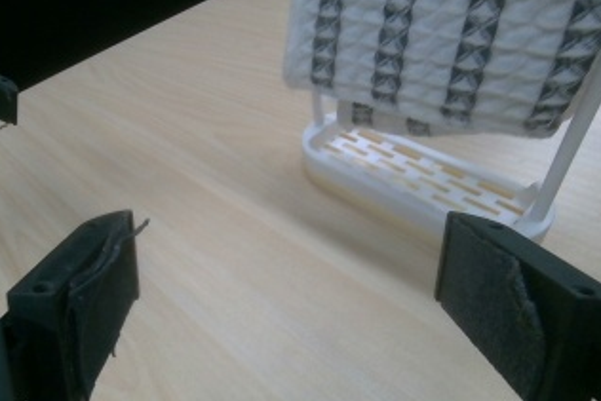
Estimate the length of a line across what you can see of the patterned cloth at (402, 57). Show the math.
Physical span ≈ 13.5 cm
Edge pixels: (286, 57), (594, 57)
Apparent span = 594 − 286 = 308 px
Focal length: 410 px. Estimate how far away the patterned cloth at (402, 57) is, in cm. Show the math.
Depth = focal length × physical span / apparent span = 410 × 13.5 / 308 = 18.0 cm
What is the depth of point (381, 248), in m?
0.256
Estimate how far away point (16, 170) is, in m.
0.383
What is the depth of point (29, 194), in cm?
35.4
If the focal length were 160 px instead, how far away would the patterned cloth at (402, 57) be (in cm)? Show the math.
Depth = focal length × physical span / apparent span = 160 × 13.5 / 308 = 7.0 cm
